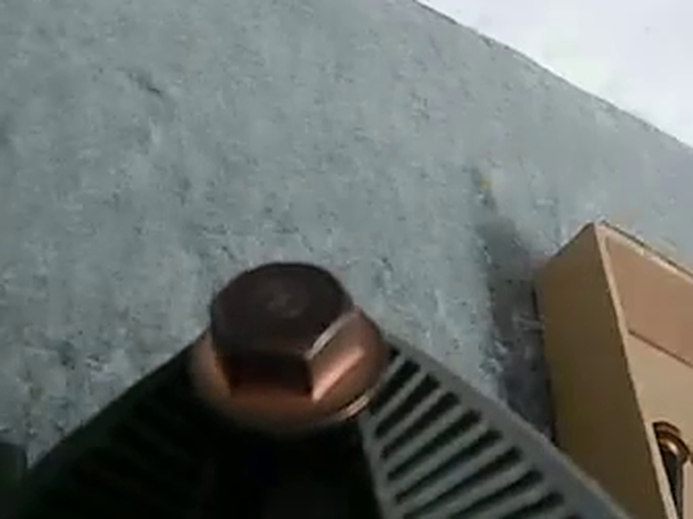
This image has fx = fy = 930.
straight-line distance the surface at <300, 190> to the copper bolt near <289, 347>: 0.219 m
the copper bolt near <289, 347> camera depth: 0.108 m
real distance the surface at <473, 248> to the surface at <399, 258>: 0.048 m
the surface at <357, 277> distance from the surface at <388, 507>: 0.221 m
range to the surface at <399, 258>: 0.335 m
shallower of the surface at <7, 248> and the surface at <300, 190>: the surface at <7, 248>
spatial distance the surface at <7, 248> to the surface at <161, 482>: 0.156 m
